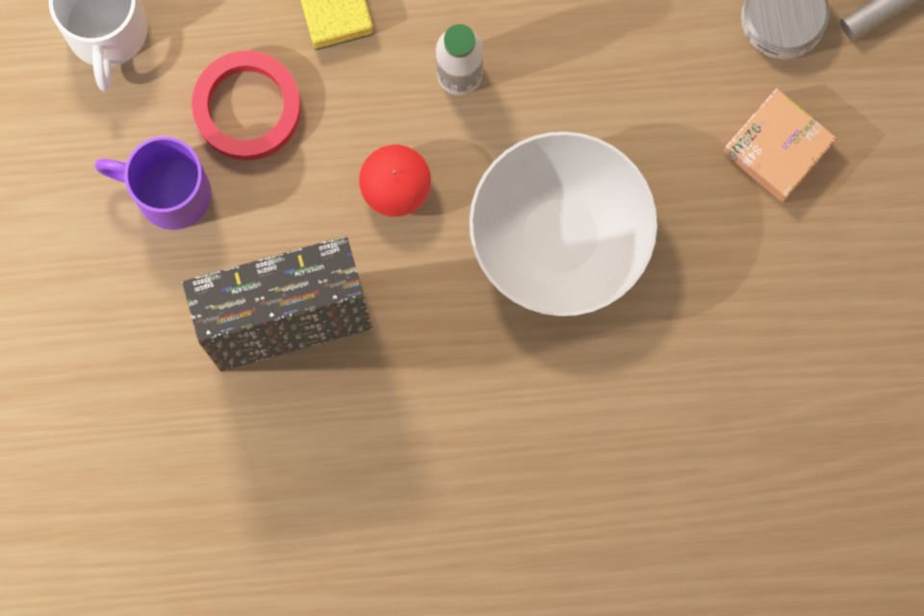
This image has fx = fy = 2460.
1. How far does the mug at (x=101, y=32) lie from the point of view of this shot?
8 ft.
2. Find the depth of the box at (x=278, y=304).
7 ft.
3. Using depth, how far is the bottle at (x=459, y=60) from the box at (x=278, y=304)?
1 ft.
4. Depth of the spot at (x=573, y=141) from the viewer?
8 ft.
5. What's the camera depth reading for the spot at (x=764, y=342)?
8 ft.
